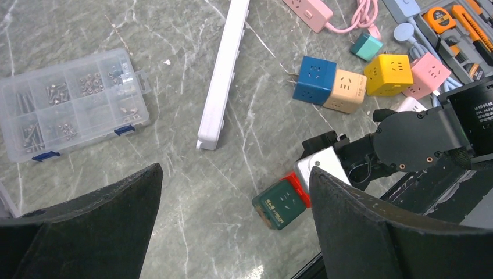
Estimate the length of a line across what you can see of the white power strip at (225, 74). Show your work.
True size ≈ 3.1 cm
Opposite edges: (213, 72), (233, 76)
Size in pixels = √((233 − 213)² + (76 − 72)²) = 20 px
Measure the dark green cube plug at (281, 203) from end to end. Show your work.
True size ≈ 6.3 cm
Opposite edges: (262, 217), (296, 193)
Size in pixels = √((296 − 262)² + (217 − 193)²) = 42 px
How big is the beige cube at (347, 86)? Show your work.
True size ≈ 7.2 cm
Opposite edges: (341, 111), (351, 72)
Size in pixels = √((351 − 341)² + (111 − 72)²) = 40 px
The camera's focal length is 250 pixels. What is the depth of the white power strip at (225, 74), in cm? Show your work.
Depth = focal length × true size / size in pixels = 250 × 3.1 / 20 = 38.8 cm
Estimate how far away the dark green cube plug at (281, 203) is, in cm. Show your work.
Depth = focal length × true size / size in pixels = 250 × 6.3 / 42 = 37.5 cm
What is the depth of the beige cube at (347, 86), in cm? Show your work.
Depth = focal length × true size / size in pixels = 250 × 7.2 / 40 = 45.0 cm
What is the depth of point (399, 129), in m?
0.23
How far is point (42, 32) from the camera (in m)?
0.45
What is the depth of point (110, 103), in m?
0.40
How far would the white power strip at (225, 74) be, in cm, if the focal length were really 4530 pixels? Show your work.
Depth = focal length × true size / size in pixels = 4530 × 3.1 / 20 = 702.1 cm
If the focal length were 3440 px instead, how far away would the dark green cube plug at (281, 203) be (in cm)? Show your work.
Depth = focal length × true size / size in pixels = 3440 × 6.3 / 42 = 516.0 cm
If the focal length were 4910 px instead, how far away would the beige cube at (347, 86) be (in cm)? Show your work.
Depth = focal length × true size / size in pixels = 4910 × 7.2 / 40 = 883.8 cm
